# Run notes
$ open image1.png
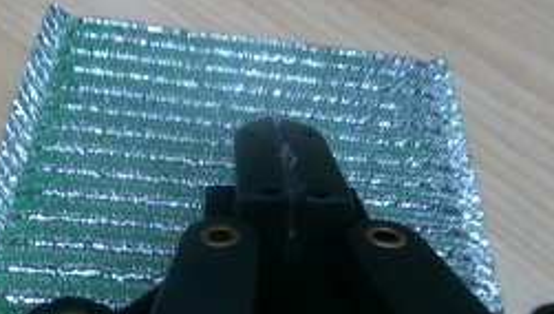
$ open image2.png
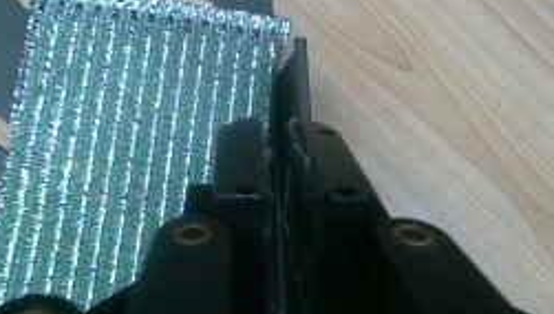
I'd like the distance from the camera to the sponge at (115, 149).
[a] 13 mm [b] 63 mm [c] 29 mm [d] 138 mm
d

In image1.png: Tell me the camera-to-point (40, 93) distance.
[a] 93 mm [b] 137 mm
b

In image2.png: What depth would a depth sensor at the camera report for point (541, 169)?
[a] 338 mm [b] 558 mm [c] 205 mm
c

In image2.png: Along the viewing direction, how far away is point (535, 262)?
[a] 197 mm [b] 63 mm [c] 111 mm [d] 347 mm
a

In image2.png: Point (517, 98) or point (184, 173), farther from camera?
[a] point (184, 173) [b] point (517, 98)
b

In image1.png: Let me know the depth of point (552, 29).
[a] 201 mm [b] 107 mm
a

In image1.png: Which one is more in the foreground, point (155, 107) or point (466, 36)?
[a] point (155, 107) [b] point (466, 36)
a

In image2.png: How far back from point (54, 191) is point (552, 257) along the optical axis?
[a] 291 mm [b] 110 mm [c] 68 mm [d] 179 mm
c

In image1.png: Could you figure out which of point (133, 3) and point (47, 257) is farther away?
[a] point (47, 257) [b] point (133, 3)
b

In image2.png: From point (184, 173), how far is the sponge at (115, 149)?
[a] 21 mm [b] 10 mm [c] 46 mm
a

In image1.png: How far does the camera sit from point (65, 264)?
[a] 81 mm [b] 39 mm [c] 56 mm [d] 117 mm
d

